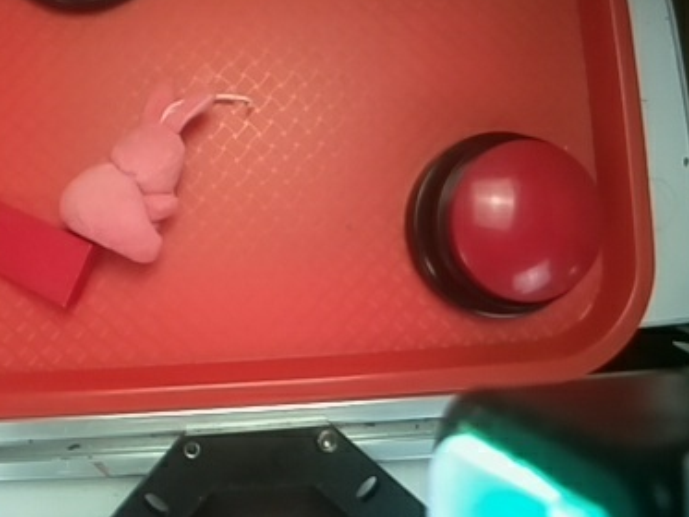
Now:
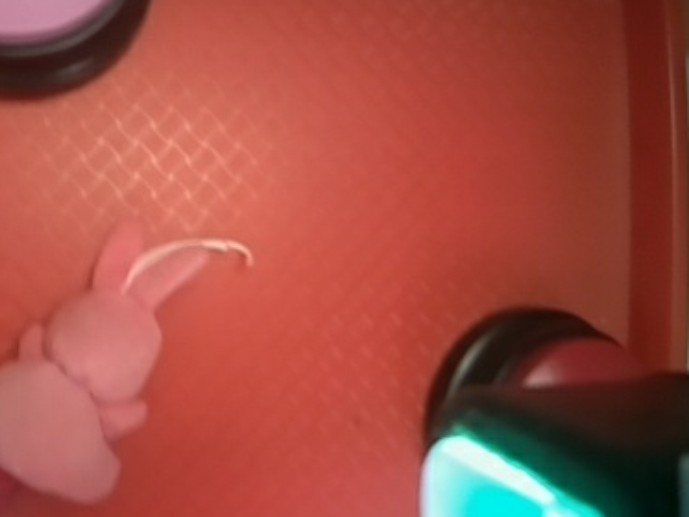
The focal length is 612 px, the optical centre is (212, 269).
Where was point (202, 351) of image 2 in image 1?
[223, 175]
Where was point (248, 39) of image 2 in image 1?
out of view
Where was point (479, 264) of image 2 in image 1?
[443, 104]
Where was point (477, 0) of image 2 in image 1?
out of view
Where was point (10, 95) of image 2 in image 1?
[82, 10]
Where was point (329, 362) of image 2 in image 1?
[322, 182]
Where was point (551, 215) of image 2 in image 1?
[506, 63]
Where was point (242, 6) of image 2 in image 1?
out of view
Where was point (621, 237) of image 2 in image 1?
[576, 77]
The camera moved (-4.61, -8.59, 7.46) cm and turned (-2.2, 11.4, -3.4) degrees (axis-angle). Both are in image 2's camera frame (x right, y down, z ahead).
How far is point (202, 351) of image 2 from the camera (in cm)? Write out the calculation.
In image 1: (223, 175)
Lens distortion: small
Without the rotation = (223, 175) rotated by (2.2, -11.4, 3.4) degrees = (106, 146)
Disparity in y = 146 − 351 = -205 px
Pixels from centre = 146 − 269 = -123 px
Depth = (focal length × move down − pixels from centre × move ahead) ÷ disparity = (612 × (-8.59) − (-123) × 7.46) ÷ (-205) = (-5257.08 − (-917.58)) ÷ (-205) = -4339.5 ÷ (-205) = 21.2 cm
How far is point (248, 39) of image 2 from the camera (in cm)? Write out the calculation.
In image 1: out of view, so can't triangulate
Depth ≈ 21.6 cm
